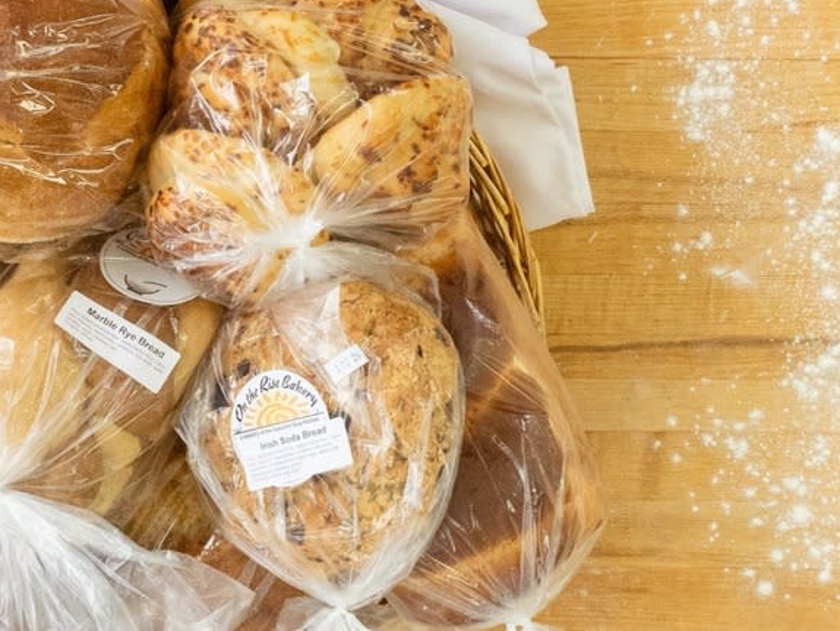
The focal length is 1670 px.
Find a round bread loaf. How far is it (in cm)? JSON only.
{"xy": [375, 422], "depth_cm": 89.3}
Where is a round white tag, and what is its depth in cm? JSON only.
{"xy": [141, 271], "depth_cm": 95.6}
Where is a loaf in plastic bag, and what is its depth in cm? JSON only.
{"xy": [502, 460], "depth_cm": 95.6}
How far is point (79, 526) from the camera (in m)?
0.929
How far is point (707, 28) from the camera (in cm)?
117.5
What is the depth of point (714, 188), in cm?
117.2
